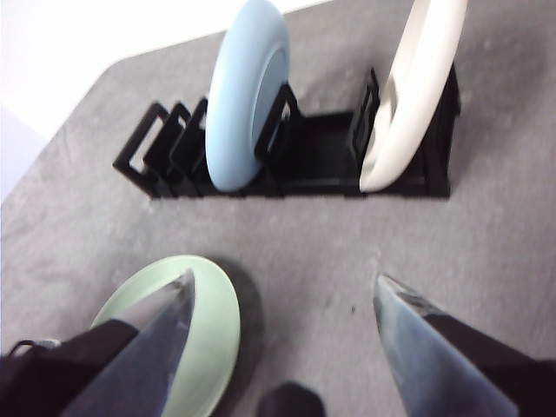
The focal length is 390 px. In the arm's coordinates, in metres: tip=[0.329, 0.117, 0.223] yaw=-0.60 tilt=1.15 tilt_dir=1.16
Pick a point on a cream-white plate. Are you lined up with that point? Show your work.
Cream-white plate: pixel (417, 88)
Where the gripper would land, going straight down: below the image
Gap right in the image: about 0.071 m
Gap up in the image: about 0.146 m
Image right, in the arm's axes = (cos(yaw), sin(yaw)) = (cos(-0.60), sin(-0.60)) = (0.825, -0.565)
Image up, in the arm's axes = (-sin(yaw), cos(yaw)) = (0.565, 0.825)
Move = gap right * image right + gap up * image up = 0.071 * (0.825, -0.565) + 0.146 * (0.565, 0.825) = (0.141, 0.080) m
Goal = tip + move = (0.329, 0.117) + (0.141, 0.080) = (0.470, 0.197) m
Length of the move = sqrt(0.141^2 + 0.080^2) = 0.162 m
Lined up (within 0.02 m)? 0.162 >= 0.02, so no
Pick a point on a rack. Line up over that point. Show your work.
Rack: pixel (322, 165)
Where the gripper would land, going straight down: below the image
Gap right in the image: about -0.030 m
Gap up in the image: about 0.265 m
Image right, in the arm's axes = (cos(yaw), sin(yaw)) = (cos(-0.60), sin(-0.60)) = (0.825, -0.565)
Image up, in the arm's axes = (-sin(yaw), cos(yaw)) = (0.565, 0.825)
Move = gap right * image right + gap up * image up = -0.030 * (0.825, -0.565) + 0.265 * (0.565, 0.825) = (0.125, 0.236) m
Goal = tip + move = (0.329, 0.117) + (0.125, 0.236) = (0.454, 0.353) m
Length of the move = sqrt(0.125^2 + 0.236^2) = 0.267 m
Already lined up (within 0.02 m)? 0.267 >= 0.02, so no
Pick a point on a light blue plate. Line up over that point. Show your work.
Light blue plate: pixel (248, 95)
Where the gripper would land, going straight down: below the image
Gap right in the image: about -0.055 m
Gap up in the image: about 0.225 m
Image right, in the arm's axes = (cos(yaw), sin(yaw)) = (cos(-0.60), sin(-0.60)) = (0.825, -0.565)
Image up, in the arm's axes = (-sin(yaw), cos(yaw)) = (0.565, 0.825)
Move = gap right * image right + gap up * image up = -0.055 * (0.825, -0.565) + 0.225 * (0.565, 0.825) = (0.082, 0.217) m
Goal = tip + move = (0.329, 0.117) + (0.082, 0.217) = (0.411, 0.334) m
Length of the move = sqrt(0.082^2 + 0.217^2) = 0.232 m
Already lined up (within 0.02 m)? 0.232 >= 0.02, so no
